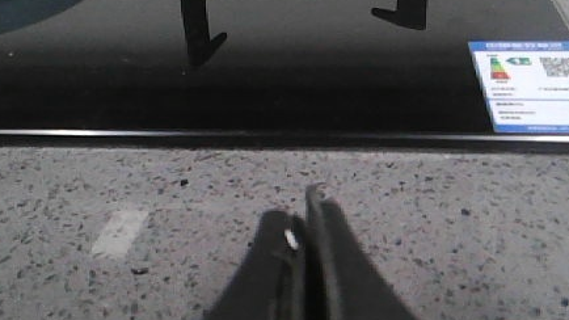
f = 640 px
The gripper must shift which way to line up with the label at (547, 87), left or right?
right
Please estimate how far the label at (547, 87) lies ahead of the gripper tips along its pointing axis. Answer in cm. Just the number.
13.4
